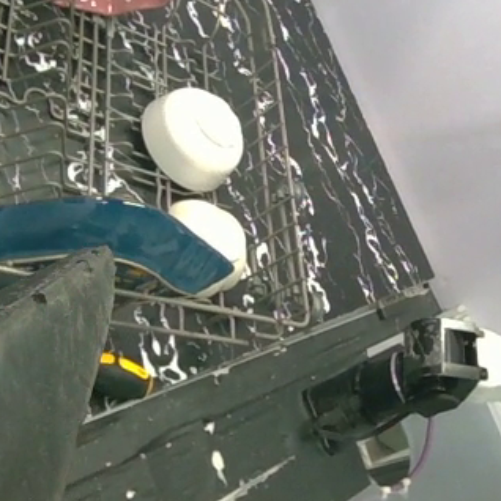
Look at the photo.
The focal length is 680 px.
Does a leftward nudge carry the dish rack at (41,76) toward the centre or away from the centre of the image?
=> away from the centre
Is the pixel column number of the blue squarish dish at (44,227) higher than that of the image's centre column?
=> no
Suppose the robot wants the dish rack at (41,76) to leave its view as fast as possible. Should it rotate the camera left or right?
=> right
